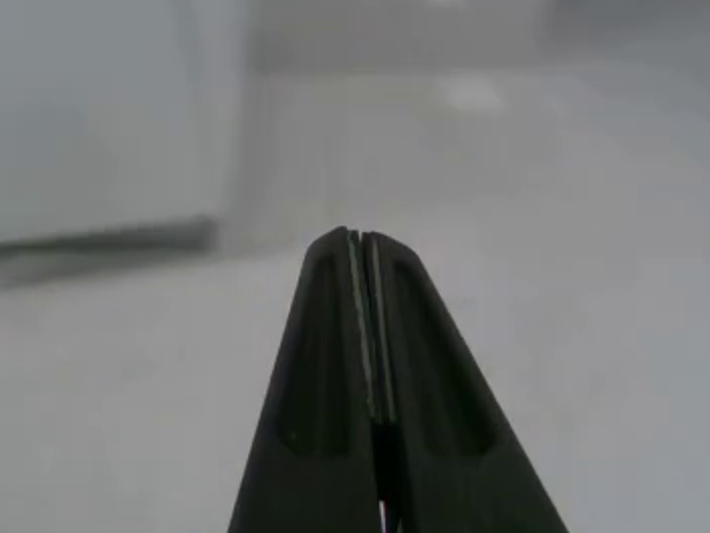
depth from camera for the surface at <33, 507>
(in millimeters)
~726 millimetres.
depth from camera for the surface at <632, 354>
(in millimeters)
~899 millimetres.
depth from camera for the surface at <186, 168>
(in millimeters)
~817 millimetres.
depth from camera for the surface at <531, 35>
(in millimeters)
~1309 millimetres.
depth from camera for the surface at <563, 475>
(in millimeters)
~780 millimetres.
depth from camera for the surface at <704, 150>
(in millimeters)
~1178 millimetres.
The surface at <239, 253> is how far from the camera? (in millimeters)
~993 millimetres.
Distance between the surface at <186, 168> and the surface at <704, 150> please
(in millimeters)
~892 millimetres.
